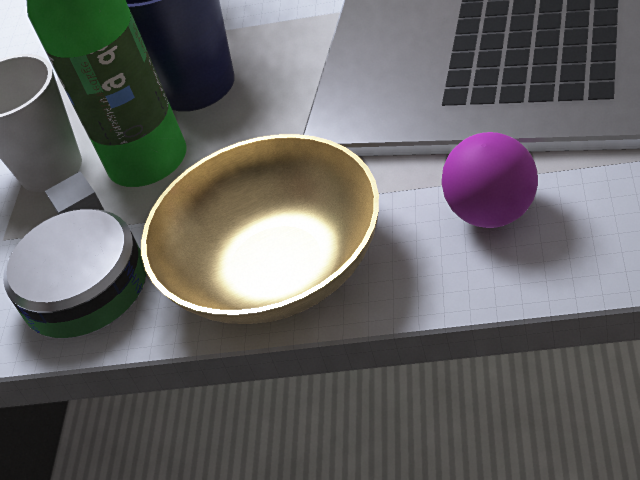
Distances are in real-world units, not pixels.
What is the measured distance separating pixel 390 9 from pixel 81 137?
0.249 metres

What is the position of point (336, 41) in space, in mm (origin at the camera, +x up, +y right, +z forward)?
(146, 12, 815)

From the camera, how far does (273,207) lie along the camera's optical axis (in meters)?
0.717

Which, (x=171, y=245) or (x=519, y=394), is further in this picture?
(x=519, y=394)

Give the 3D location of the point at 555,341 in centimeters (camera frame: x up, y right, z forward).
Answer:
(-5.8, 13.4, 63.1)

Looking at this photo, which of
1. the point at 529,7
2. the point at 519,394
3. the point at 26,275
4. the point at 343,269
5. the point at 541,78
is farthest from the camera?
the point at 519,394

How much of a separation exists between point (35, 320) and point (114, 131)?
0.139m

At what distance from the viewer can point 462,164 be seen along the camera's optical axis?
64.0cm

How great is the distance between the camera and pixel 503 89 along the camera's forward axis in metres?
0.735

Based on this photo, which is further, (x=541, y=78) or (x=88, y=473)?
(x=88, y=473)

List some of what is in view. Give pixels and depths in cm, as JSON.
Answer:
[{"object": "ball", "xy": [489, 180], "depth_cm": 63.2}, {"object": "bowl", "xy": [261, 228], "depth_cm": 71.1}]

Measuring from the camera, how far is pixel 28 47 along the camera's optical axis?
36.51 inches

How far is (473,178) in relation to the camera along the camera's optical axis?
0.635 meters

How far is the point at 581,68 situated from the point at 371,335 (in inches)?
9.45

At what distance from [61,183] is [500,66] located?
30.8 centimetres

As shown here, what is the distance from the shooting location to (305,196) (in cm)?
71.2

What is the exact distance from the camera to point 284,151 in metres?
0.712

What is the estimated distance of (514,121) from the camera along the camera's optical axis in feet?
2.341
